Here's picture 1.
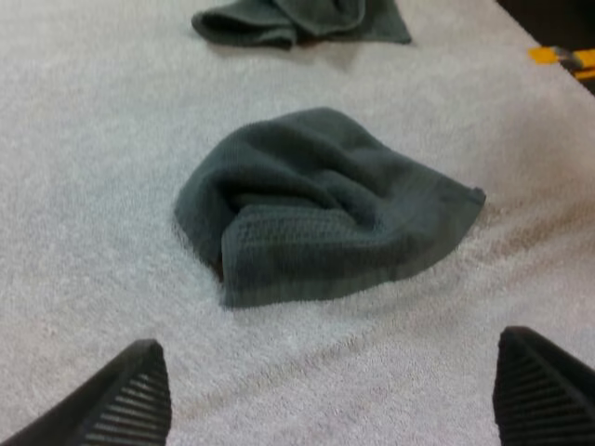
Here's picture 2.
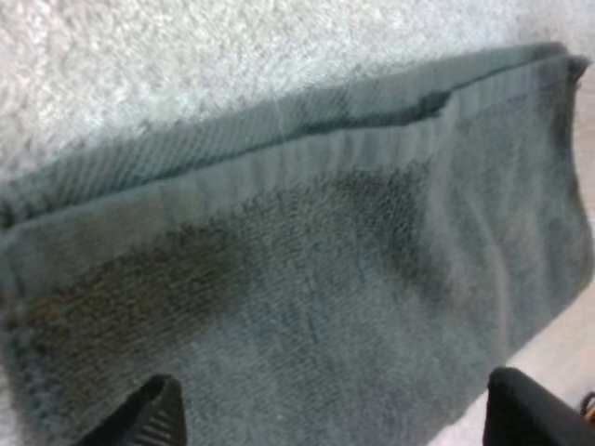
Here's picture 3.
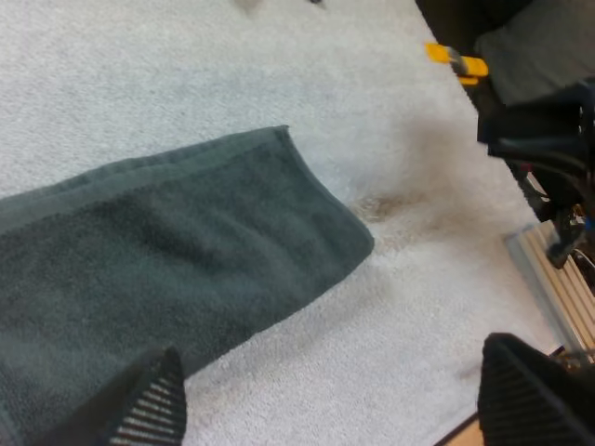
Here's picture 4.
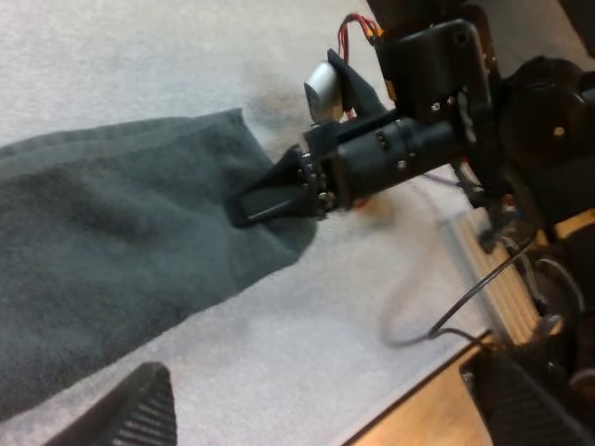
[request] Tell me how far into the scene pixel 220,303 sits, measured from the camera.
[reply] The camera sees pixel 220,303 at a depth of 41.1cm.
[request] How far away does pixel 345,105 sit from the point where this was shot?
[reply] Pixel 345,105 lies at roughly 46.4cm from the camera.
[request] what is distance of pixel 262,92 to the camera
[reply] The distance between the lens and pixel 262,92 is 53.4cm.
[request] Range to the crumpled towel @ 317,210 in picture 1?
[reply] The crumpled towel @ 317,210 in picture 1 has a depth from the camera of 45.8cm.
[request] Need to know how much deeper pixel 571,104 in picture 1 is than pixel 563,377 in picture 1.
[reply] Compared with pixel 563,377 in picture 1, pixel 571,104 in picture 1 is farther from the lens by 60.3cm.
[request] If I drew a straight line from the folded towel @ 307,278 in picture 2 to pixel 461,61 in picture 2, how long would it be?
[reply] The distance separating the folded towel @ 307,278 in picture 2 and pixel 461,61 in picture 2 is roughly 12.1cm.
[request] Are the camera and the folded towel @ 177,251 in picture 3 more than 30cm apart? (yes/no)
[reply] yes
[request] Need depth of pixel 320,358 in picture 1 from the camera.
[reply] Pixel 320,358 in picture 1 lies at roughly 41.6cm from the camera.
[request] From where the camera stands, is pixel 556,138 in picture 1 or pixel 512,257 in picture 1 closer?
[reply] Between pixel 512,257 in picture 1 and pixel 556,138 in picture 1, the nearer to the camera turns out to be pixel 512,257 in picture 1.
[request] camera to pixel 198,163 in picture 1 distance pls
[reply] The estimated depth of pixel 198,163 in picture 1 from the camera is 49.7cm.
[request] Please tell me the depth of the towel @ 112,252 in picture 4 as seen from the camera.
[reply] In camera coordinates, the towel @ 112,252 in picture 4 has a depth of 37.1cm.
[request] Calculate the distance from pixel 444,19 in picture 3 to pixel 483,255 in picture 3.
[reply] Pixel 483,255 in picture 3 lies at a distance from pixel 444,19 in picture 3 of about 88.9cm.
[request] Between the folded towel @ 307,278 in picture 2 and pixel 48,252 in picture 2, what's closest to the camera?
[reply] Out of the folded towel @ 307,278 in picture 2 and pixel 48,252 in picture 2, closest to the camera is pixel 48,252 in picture 2.
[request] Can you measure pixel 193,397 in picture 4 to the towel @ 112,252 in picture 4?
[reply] The estimated distance from the towel @ 112,252 in picture 4 to pixel 193,397 in picture 4 is 10.8cm.
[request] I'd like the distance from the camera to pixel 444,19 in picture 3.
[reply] From where the picture was taken, pixel 444,19 in picture 3 is about 131.1cm away.
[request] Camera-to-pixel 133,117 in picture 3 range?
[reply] The depth at pixel 133,117 in picture 3 is 42.1cm.
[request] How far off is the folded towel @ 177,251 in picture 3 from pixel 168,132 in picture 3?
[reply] distance from pixel 168,132 in picture 3 to the folded towel @ 177,251 in picture 3 is roughly 10.0cm
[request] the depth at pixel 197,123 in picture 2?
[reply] The z-distance from the camera to pixel 197,123 in picture 2 is 15.1cm.
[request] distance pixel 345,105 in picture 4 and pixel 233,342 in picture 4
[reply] Straight-line distance, pixel 345,105 in picture 4 to pixel 233,342 in picture 4: 20.9cm.
